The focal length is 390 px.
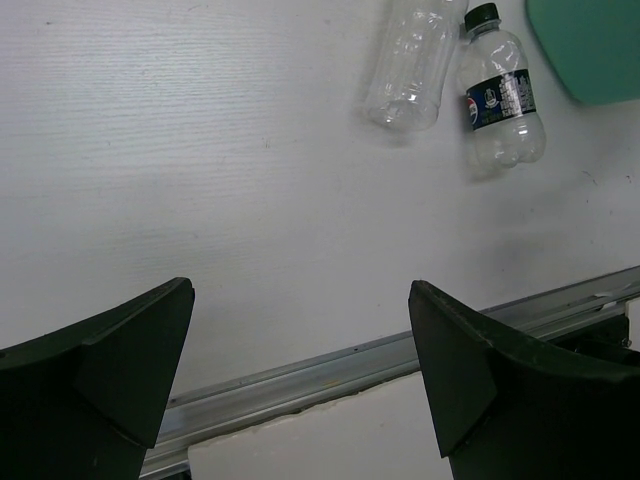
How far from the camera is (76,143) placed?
281 millimetres

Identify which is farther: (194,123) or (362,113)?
(362,113)

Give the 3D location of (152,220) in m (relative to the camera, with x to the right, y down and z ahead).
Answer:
(-0.125, -0.018, 0.307)

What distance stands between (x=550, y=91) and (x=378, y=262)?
0.295 m

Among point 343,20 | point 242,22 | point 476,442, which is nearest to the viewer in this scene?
point 476,442

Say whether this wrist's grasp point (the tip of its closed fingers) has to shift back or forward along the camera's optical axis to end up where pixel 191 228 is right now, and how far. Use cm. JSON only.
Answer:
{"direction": "forward", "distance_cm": 16.9}

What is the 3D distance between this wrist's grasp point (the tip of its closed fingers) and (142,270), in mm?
204

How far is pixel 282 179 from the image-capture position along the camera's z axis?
0.342m

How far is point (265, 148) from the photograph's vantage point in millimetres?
334

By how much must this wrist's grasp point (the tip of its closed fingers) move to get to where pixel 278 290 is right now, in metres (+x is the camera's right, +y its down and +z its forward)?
(-0.025, 0.025, 0.204)

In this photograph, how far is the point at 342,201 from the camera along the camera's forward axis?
367 millimetres

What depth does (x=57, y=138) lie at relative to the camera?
0.276 m

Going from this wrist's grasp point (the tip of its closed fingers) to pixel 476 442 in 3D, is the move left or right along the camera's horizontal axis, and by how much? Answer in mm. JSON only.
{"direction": "right", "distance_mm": 42}

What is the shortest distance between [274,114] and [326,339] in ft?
0.695

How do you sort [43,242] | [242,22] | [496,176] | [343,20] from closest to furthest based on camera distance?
[43,242], [242,22], [343,20], [496,176]

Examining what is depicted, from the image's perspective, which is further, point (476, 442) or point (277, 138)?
point (277, 138)

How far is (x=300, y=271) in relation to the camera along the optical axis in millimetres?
359

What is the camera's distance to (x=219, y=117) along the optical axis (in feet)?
1.037

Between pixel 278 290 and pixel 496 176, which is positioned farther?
pixel 496 176

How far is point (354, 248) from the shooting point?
37.8cm

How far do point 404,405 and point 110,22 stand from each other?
17.18 inches

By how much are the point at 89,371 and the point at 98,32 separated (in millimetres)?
283

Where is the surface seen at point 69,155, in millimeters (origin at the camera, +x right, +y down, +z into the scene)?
(-175, -64, 280)

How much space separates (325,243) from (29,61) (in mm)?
260

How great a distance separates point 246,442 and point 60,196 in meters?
0.258

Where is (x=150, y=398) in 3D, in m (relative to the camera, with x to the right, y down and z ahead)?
(-0.048, 0.045, 0.114)

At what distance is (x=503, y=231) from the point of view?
0.450 meters
